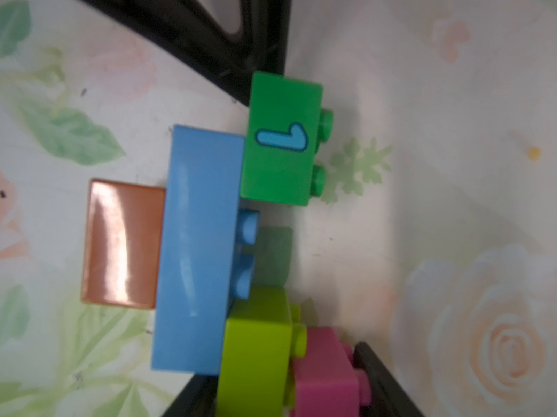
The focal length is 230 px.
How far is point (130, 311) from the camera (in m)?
0.096
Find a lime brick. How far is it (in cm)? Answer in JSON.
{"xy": [256, 353], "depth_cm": 6.9}
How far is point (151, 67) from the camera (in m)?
0.092
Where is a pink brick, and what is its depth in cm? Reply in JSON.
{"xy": [324, 375], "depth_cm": 7.4}
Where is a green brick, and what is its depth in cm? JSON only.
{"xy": [281, 137], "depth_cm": 6.7}
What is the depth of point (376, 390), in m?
0.071
